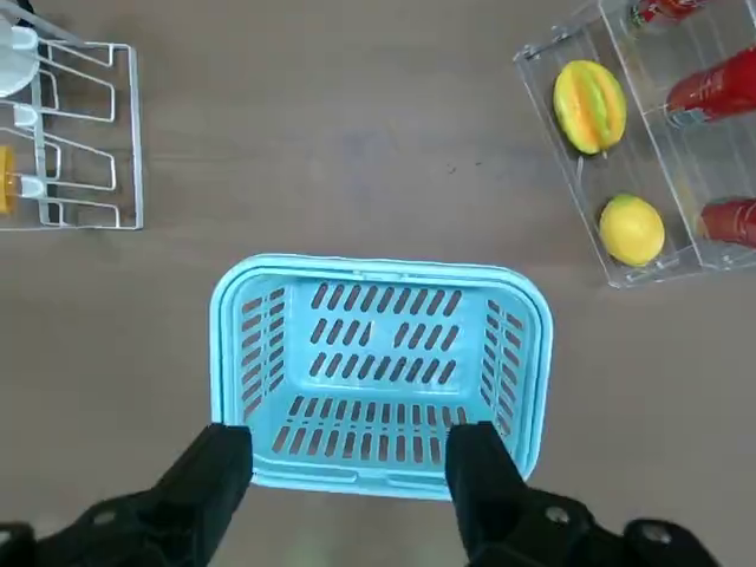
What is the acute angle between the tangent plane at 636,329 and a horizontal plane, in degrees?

0

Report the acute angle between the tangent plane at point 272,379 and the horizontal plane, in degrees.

86

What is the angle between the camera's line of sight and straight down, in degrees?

9

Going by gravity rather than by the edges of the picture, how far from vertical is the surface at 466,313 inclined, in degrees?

85

